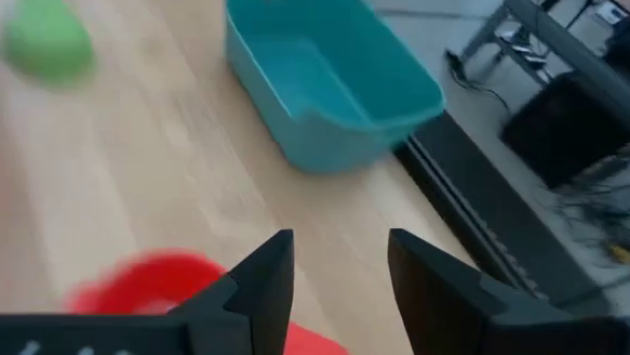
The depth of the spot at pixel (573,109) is 1.9 m.
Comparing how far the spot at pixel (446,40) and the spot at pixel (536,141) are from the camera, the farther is the spot at pixel (446,40).
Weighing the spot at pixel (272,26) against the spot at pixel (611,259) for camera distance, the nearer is the spot at pixel (272,26).
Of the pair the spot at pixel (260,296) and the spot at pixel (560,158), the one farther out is the spot at pixel (560,158).
